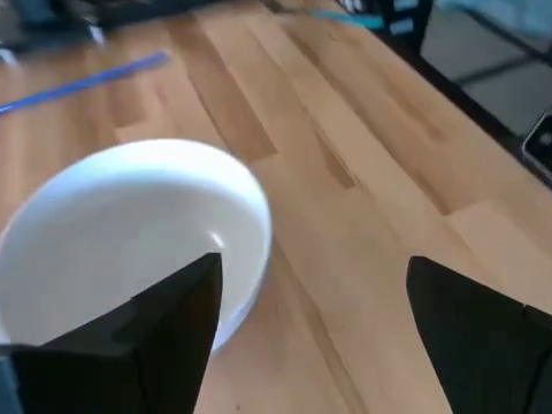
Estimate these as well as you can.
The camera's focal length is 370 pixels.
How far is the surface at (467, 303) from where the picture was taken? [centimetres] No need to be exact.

Maybe 8 cm.

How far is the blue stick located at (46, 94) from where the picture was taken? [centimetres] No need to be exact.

Maybe 43 cm.

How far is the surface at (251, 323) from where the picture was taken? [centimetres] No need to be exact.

Maybe 25 cm.

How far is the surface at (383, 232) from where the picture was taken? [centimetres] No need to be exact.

Maybe 29 cm.

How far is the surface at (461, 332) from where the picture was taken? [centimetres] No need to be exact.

Maybe 8 cm.

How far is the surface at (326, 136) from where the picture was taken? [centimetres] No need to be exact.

Maybe 36 cm.

